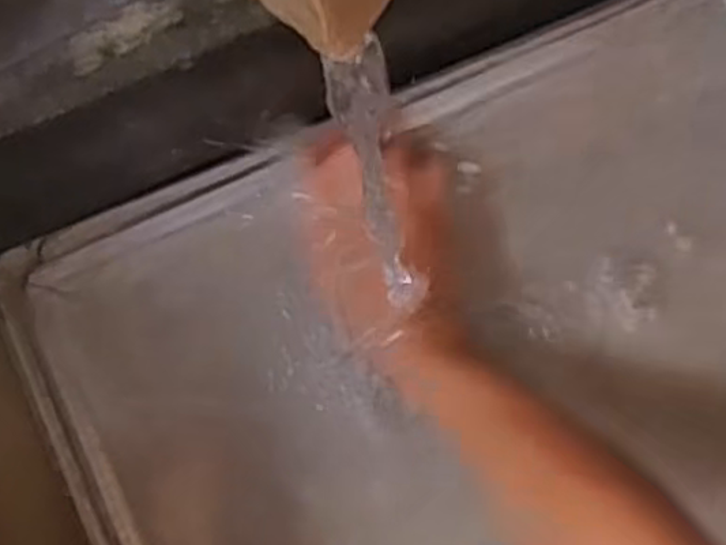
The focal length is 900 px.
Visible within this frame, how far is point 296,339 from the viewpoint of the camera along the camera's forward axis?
535 mm

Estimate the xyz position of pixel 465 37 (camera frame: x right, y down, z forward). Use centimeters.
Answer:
(5.8, -13.2, 54.0)

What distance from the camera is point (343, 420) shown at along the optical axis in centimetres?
52.7

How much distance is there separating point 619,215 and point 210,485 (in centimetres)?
28.8

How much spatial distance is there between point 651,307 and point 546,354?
0.217 feet

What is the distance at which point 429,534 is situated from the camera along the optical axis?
20.05 inches

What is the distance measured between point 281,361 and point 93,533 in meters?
0.154

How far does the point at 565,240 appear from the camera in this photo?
53.4 centimetres

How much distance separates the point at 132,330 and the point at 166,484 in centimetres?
9.5

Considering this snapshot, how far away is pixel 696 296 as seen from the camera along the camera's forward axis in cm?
52.3

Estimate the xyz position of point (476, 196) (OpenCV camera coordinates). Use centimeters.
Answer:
(6.5, -4.2, 53.2)

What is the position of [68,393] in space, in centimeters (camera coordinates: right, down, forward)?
(-17.6, 7.3, 53.3)

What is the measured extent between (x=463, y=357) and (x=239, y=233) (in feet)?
0.506

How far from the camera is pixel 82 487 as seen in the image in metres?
0.531

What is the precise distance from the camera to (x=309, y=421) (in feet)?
1.738

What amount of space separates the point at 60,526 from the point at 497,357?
291 millimetres

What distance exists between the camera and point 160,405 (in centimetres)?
53.2

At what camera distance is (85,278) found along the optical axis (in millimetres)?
550
